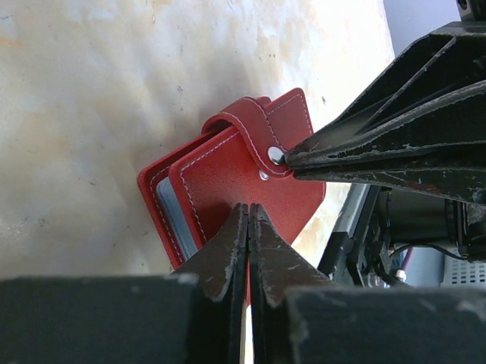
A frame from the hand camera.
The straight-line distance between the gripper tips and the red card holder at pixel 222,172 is 1.9 cm.
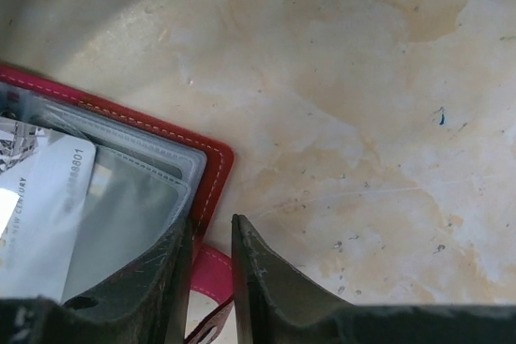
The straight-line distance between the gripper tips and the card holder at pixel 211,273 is 2.5 cm.
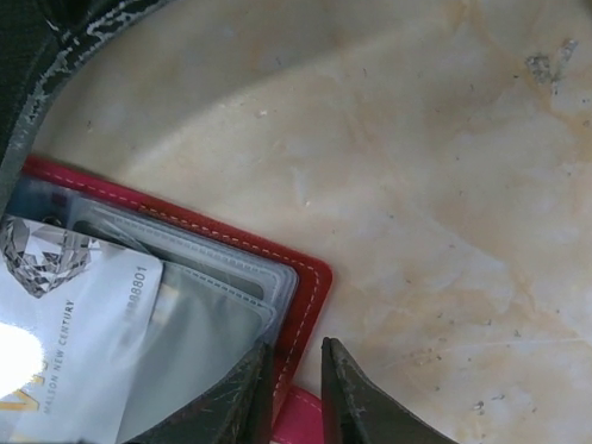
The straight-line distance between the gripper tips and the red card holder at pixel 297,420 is 2.8 cm.
